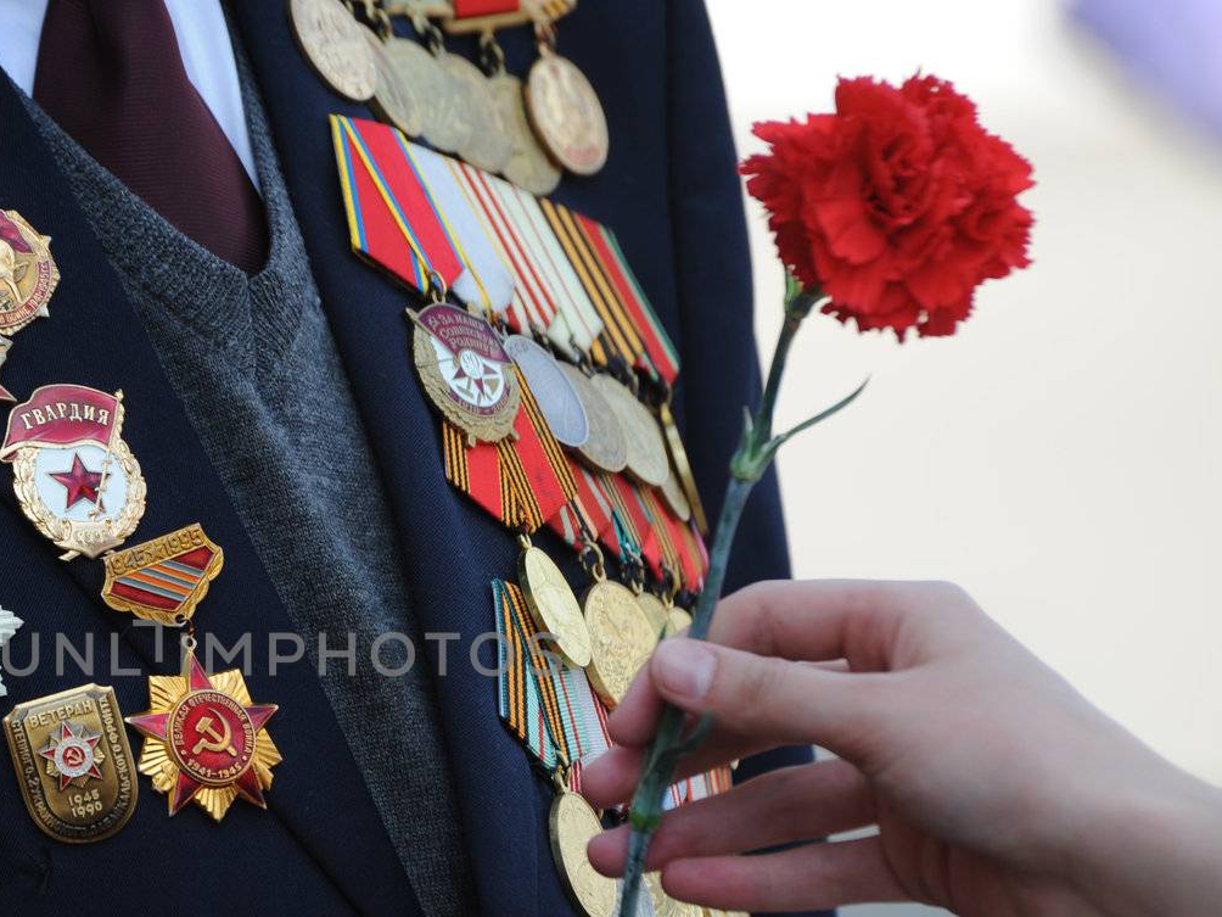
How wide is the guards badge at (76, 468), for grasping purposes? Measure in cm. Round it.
About 3 centimeters.
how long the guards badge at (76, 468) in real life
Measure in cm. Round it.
About 5 centimeters.
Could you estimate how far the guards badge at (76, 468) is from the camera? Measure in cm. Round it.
About 72 centimeters.
